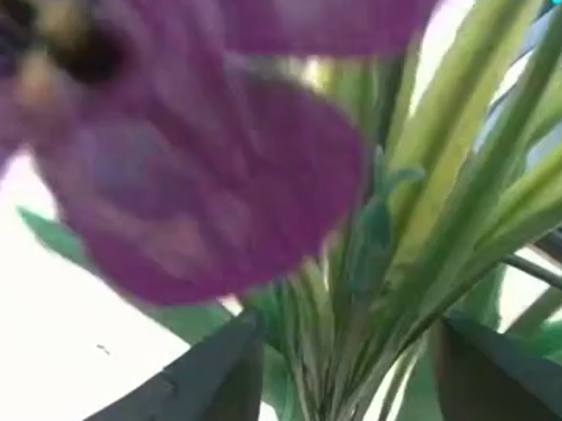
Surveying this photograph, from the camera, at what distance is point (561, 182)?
0.290 ft

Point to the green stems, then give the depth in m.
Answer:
(337,352), 0.104 m

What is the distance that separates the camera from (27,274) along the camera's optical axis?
307 millimetres

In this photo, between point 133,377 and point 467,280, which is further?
point 133,377

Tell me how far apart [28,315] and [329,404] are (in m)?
0.24

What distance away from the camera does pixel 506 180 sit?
90mm

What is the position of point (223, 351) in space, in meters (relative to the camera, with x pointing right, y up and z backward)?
(-0.009, -0.023, -0.081)

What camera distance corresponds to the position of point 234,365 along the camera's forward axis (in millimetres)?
76

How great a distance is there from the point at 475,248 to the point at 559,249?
360 millimetres

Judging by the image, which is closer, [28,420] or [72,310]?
[28,420]

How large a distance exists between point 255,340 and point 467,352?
0.04 metres

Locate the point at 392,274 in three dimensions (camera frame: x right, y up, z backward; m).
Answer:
(0.021, -0.012, -0.097)

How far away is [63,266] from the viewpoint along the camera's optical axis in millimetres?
316

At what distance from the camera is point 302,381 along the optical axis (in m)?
0.11

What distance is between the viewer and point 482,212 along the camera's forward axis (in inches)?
3.59

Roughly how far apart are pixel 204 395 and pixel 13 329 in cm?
26.0

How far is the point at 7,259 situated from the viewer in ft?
1.02

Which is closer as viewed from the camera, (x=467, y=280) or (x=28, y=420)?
(x=467, y=280)
